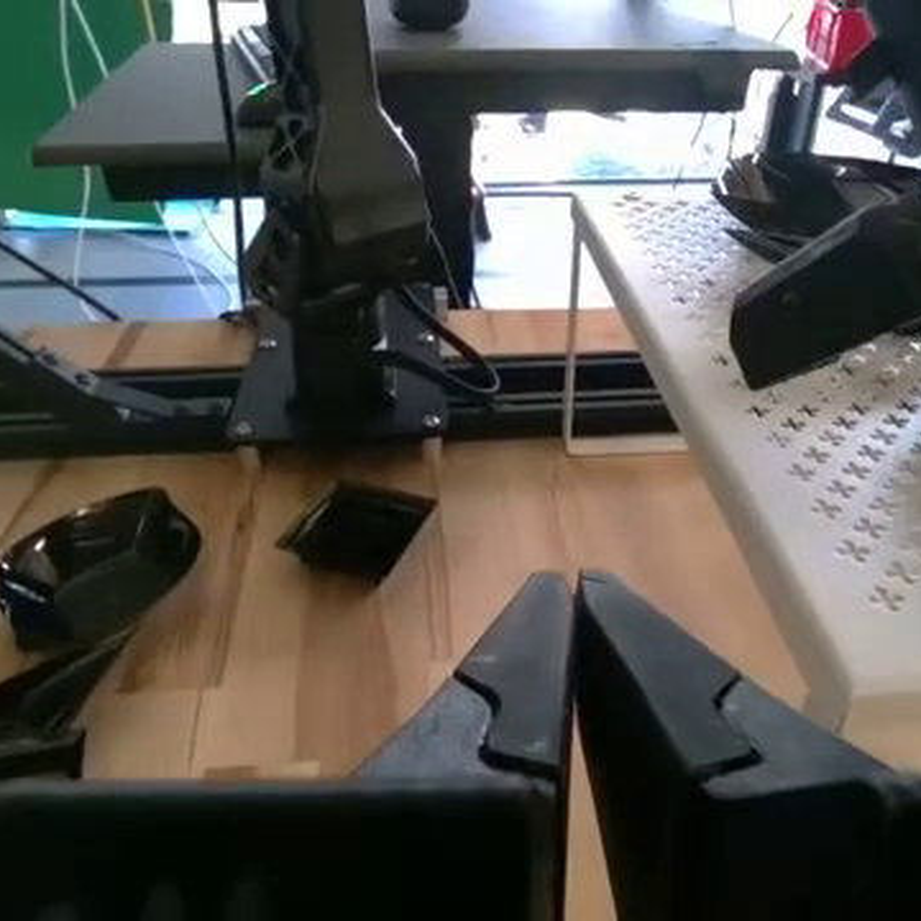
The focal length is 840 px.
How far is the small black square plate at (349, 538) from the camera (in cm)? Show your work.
Actual size ≈ 6.0 cm
Opposite edges: (301, 517), (411, 542)
Size in the image = √((411 − 301)² + (542 − 517)²) = 113 px
Depth = focal length × actual size / size in the image = 840 × 6.0 / 113 = 44.6 cm
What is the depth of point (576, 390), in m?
0.532
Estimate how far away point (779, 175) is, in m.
0.363
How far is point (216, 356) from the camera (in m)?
0.581
